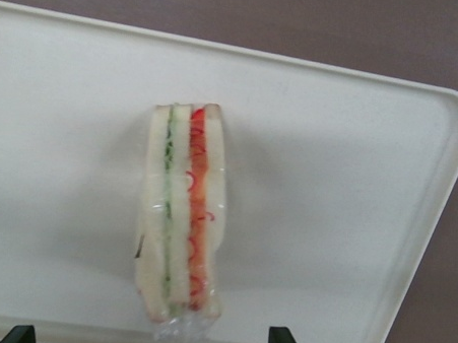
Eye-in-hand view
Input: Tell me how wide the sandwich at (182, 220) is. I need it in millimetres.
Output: 54 millimetres
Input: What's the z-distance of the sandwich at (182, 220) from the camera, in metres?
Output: 0.24 metres
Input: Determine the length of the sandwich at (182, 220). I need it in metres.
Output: 0.16 metres
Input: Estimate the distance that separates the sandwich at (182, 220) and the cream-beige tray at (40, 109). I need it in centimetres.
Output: 14 centimetres
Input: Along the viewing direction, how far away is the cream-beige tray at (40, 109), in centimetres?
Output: 28 centimetres
